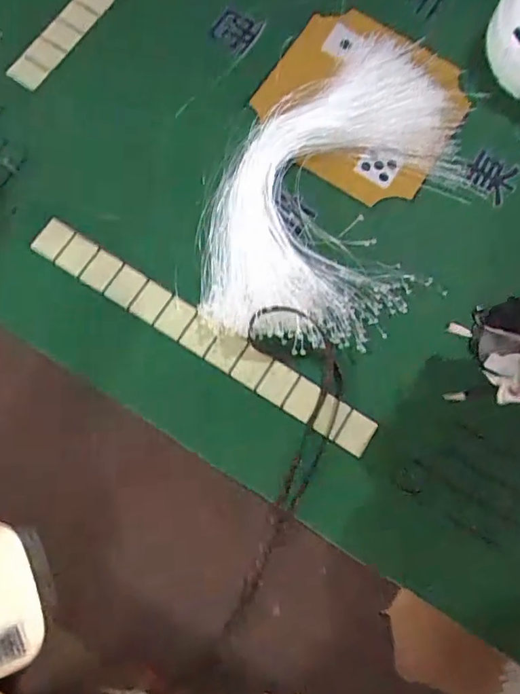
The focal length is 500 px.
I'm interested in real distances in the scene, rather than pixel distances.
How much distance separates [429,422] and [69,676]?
0.406 meters

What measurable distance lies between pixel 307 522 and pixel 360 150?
1.315 feet

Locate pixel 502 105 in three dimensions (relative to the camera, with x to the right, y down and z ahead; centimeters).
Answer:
(27.0, -26.9, 55.6)

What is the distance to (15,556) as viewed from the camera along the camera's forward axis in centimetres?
40.4

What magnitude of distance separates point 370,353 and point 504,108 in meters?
0.316

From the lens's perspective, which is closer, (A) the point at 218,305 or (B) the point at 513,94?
(A) the point at 218,305

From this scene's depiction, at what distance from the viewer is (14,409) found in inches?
18.92

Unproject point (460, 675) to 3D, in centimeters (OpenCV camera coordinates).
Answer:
(17.9, 29.3, 44.6)

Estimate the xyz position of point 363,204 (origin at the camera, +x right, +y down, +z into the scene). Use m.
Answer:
(0.116, -0.160, 0.559)

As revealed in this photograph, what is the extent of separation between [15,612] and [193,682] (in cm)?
17.0

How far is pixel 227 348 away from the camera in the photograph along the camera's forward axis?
510 millimetres

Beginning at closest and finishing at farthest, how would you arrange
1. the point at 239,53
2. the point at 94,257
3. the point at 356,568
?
the point at 356,568
the point at 94,257
the point at 239,53

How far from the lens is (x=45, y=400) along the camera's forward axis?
1.598 feet

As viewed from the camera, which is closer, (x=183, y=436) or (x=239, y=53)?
(x=183, y=436)

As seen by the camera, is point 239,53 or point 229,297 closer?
point 229,297

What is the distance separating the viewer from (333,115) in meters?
0.548

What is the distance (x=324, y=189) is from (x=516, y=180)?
21.6cm

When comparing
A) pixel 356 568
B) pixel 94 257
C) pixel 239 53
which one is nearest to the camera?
pixel 356 568

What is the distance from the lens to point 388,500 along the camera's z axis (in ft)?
1.598

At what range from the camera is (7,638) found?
0.391 metres

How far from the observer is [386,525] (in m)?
0.480

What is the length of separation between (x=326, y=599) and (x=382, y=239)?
38.1cm

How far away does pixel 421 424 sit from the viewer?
505 millimetres
